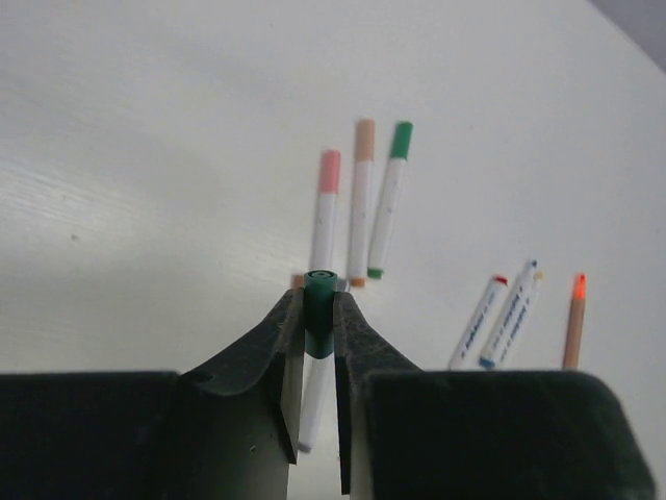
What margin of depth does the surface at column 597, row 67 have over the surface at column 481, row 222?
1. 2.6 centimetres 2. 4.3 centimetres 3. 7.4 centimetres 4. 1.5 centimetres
3. 7.4 centimetres
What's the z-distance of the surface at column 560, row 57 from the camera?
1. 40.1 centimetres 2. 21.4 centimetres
1. 40.1 centimetres
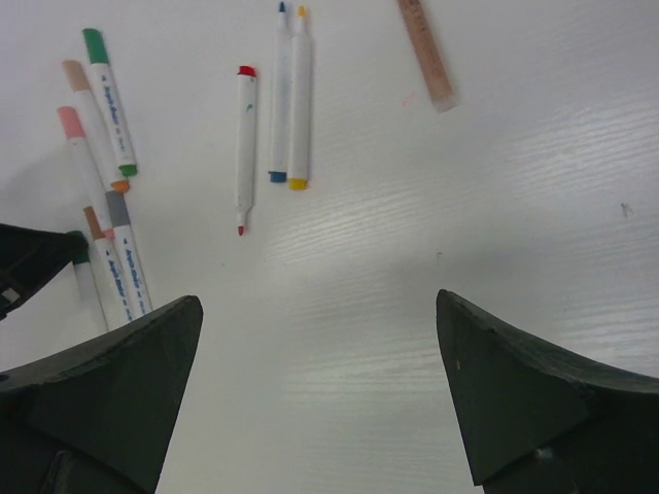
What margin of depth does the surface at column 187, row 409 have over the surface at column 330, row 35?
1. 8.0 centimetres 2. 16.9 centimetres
1. 8.0 centimetres
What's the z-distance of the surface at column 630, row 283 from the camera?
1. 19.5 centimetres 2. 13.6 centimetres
1. 19.5 centimetres
